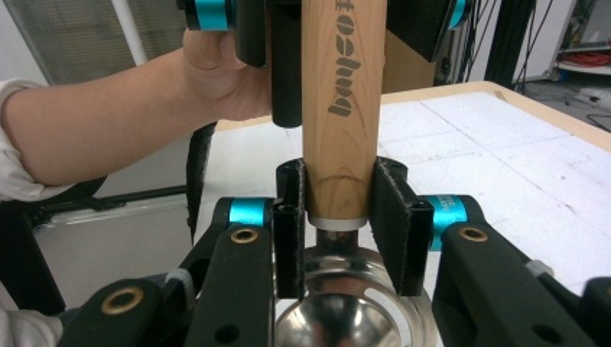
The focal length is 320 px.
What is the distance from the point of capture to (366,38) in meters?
0.091

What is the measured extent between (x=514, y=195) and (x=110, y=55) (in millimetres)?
1965

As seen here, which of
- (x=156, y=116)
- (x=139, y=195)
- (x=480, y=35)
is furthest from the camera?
(x=139, y=195)

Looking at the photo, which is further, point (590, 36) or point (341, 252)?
point (590, 36)

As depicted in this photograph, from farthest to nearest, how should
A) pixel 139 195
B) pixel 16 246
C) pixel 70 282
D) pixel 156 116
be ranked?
pixel 139 195, pixel 70 282, pixel 16 246, pixel 156 116

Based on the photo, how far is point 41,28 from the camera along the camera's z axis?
1531 millimetres

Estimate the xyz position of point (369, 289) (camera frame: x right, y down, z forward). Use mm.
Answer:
(21, 39, 104)

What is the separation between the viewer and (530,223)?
0.981ft

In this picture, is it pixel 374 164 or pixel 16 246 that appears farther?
pixel 16 246

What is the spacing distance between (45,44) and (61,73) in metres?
0.145

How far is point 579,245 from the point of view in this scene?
0.273m

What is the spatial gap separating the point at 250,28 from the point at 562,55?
3.191 metres

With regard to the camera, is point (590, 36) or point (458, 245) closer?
point (458, 245)

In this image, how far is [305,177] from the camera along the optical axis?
11.1 centimetres

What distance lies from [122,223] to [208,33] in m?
1.574

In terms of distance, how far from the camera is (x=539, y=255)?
26.7 centimetres

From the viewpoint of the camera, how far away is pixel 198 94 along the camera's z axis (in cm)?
22.8

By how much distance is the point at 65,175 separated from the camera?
285 mm

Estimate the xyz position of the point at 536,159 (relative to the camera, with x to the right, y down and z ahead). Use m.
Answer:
(0.289, -0.017, 0.389)

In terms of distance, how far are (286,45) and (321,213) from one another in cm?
11.7

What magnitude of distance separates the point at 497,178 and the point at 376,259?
32.3cm

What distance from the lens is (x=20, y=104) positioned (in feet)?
0.866

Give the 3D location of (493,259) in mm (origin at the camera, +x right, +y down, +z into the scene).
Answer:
(37, 17, 62)
